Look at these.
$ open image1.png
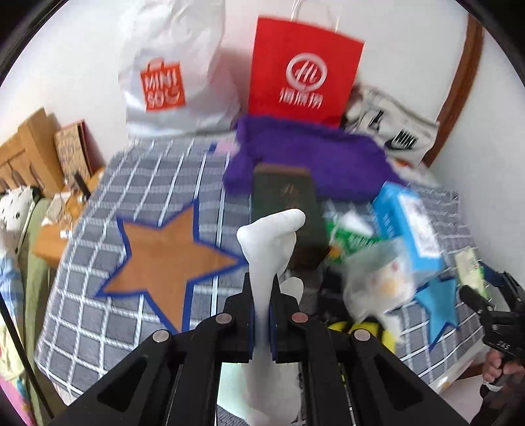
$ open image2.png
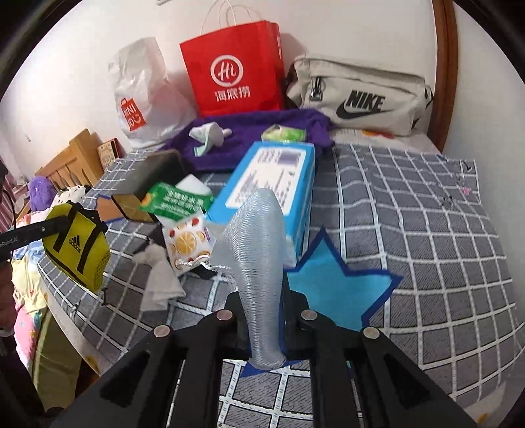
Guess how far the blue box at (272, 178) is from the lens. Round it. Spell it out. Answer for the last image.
twenty-one centimetres

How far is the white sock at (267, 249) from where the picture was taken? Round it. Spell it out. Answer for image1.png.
thirteen centimetres

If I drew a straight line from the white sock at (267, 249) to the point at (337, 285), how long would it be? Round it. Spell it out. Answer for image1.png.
fourteen centimetres

